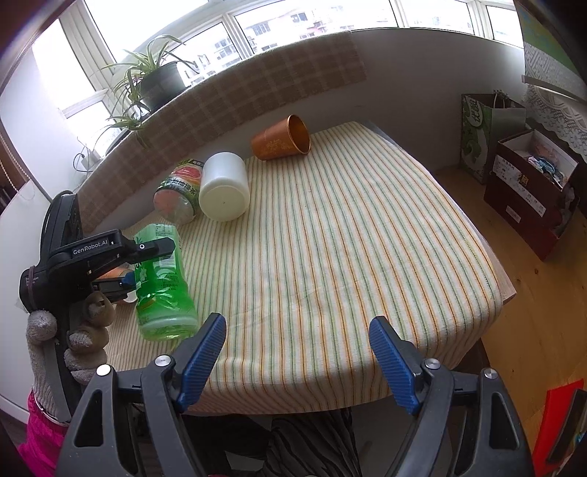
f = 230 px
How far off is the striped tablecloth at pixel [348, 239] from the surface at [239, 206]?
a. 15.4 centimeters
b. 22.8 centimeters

a.

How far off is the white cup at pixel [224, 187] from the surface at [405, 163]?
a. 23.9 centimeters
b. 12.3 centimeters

a.

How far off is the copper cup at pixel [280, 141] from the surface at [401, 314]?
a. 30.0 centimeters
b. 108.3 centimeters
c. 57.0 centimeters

a.

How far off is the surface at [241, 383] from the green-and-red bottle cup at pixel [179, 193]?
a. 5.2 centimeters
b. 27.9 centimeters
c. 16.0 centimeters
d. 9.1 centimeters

b.

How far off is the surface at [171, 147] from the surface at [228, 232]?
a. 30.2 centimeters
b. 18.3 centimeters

a.

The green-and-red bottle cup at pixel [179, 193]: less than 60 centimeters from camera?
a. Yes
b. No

a.

